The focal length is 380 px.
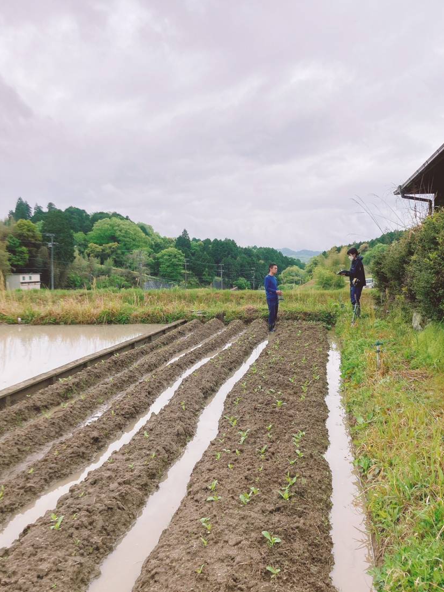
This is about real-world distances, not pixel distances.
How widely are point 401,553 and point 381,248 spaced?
11684mm

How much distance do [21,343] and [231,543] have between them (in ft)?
32.1

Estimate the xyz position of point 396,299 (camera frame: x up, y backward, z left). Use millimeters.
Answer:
(-101, -10052, -4652)

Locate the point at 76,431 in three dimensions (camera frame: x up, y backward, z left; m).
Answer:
(-1.71, -4.85, 1.84)

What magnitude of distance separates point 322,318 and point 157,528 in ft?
37.0

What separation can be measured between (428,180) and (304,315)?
579 cm

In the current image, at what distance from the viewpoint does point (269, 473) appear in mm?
3500

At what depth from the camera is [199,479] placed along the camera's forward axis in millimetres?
3539

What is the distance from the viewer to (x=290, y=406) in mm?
5208

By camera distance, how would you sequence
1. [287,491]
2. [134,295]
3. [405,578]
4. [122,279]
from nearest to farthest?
[405,578] → [287,491] → [134,295] → [122,279]

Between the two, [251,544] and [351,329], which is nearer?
[251,544]

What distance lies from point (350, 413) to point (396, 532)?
252cm

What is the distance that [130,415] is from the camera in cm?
529

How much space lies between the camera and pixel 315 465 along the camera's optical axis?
3.73 m

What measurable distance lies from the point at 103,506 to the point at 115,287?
58.9 feet

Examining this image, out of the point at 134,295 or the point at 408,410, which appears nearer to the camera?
the point at 408,410

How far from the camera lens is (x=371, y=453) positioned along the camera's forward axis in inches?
149

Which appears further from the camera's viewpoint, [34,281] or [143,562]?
[34,281]

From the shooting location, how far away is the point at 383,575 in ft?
7.57

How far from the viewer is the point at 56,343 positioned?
34.7ft

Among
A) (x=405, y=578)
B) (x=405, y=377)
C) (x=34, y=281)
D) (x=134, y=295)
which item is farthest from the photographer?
(x=34, y=281)

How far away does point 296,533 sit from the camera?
2721 mm

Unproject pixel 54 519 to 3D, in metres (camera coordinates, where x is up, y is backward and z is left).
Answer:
(-1.71, -2.94, 1.28)
